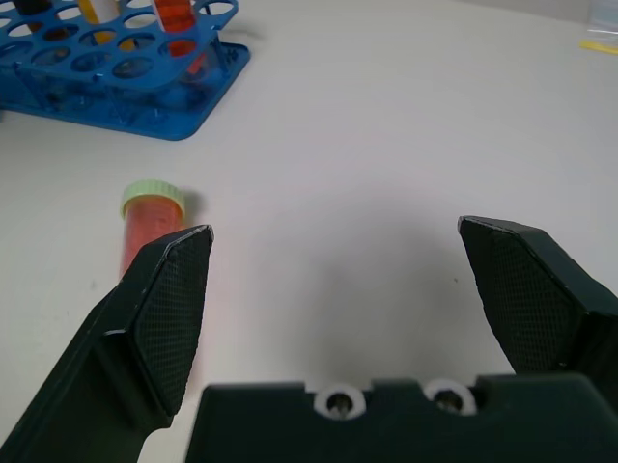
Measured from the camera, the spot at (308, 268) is 0.21 meters away.
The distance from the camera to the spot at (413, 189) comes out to 0.24 meters.
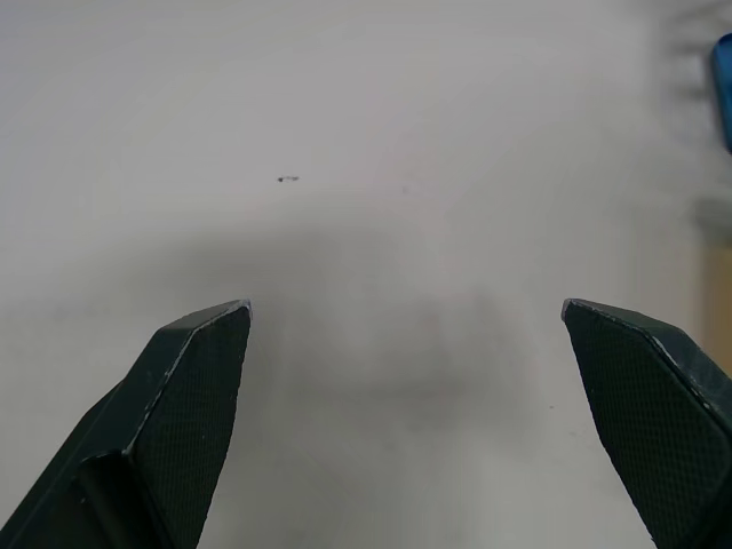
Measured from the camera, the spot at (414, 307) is 0.16 meters away.
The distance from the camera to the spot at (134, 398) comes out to 0.06 meters.
